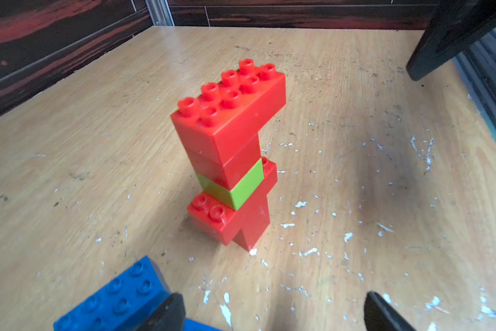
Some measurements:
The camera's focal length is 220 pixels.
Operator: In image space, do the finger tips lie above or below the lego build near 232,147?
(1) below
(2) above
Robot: 1
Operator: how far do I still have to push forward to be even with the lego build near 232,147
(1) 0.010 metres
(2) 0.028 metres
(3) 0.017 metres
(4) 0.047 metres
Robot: 4
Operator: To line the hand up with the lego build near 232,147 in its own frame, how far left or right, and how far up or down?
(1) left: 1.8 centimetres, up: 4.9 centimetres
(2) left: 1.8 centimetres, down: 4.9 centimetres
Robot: 1
